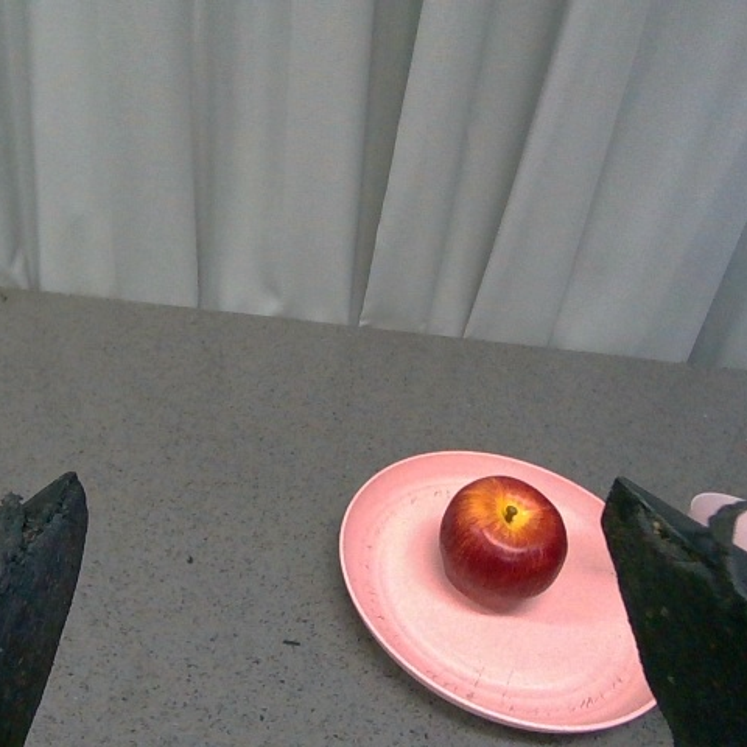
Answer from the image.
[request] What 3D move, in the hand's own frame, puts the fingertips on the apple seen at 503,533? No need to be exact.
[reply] 13 cm right, then 21 cm down, then 21 cm forward
